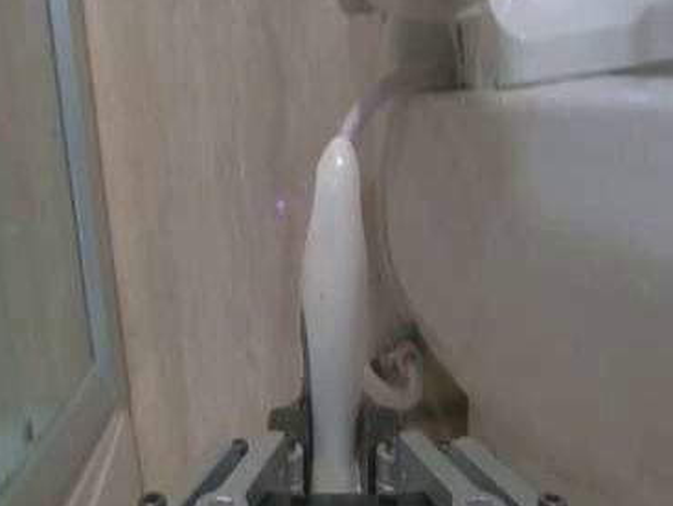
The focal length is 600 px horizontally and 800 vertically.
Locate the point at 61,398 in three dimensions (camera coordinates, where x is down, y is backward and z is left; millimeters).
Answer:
(106, -567, 268)

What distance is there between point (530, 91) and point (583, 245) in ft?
0.282

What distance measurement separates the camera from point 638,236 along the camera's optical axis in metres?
0.263

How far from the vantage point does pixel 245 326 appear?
2.187 feet

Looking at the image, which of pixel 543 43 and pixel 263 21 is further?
pixel 263 21

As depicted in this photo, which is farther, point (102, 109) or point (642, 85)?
point (102, 109)

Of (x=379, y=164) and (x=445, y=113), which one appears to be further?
(x=379, y=164)

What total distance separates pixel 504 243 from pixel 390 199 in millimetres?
191

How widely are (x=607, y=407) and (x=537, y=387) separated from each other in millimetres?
53

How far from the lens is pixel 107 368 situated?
2.143 ft

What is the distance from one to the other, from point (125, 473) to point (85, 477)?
76 mm

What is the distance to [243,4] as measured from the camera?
641 millimetres

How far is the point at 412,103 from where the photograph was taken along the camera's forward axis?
18.46 inches

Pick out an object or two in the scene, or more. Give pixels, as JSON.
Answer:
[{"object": "toilet brush", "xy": [331, 322]}]

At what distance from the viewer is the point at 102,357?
25.61 inches

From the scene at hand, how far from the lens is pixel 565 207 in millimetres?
303

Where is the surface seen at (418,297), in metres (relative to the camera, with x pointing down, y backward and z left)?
(0.029, -0.513, -0.069)

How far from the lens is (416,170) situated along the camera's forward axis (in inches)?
18.88
